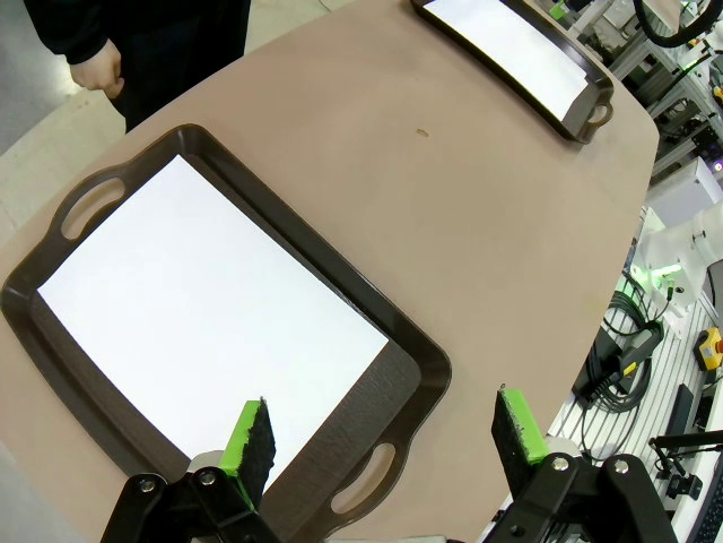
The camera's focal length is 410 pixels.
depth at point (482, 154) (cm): 53.0
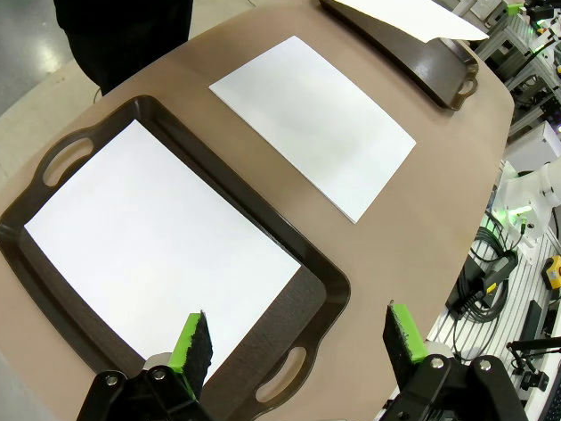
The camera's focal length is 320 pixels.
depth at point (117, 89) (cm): 40.4
